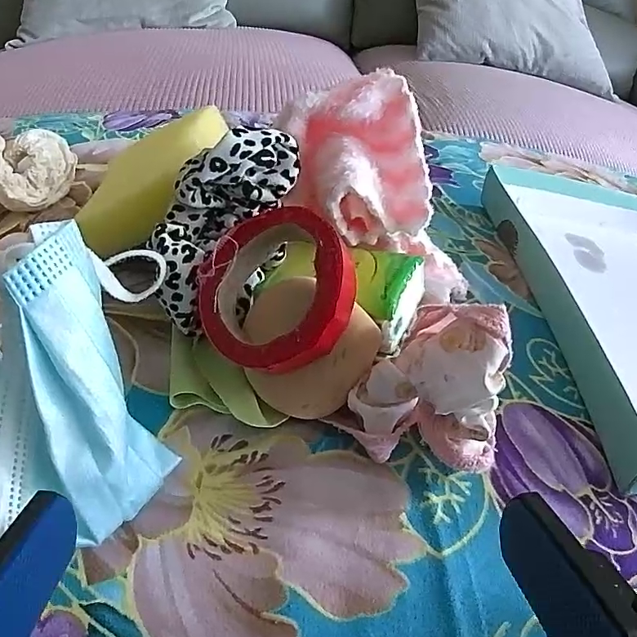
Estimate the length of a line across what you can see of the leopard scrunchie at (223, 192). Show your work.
True span ≈ 7.7 cm
Opposite edges: (160, 301), (268, 127)
Span in pixels = √((268 − 160)² + (301 − 127)²) = 205 px
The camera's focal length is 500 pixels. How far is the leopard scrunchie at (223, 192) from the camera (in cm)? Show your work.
Distance from the camera = focal length × true span ÷ span in pixels = 500 × 7.7 ÷ 205 = 18.8 cm
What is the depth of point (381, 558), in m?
0.151
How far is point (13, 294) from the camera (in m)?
0.121
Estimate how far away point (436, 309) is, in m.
0.164
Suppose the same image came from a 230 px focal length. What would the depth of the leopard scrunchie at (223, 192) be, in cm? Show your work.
Distance from the camera = focal length × true span ÷ span in pixels = 230 × 7.7 ÷ 205 = 8.6 cm
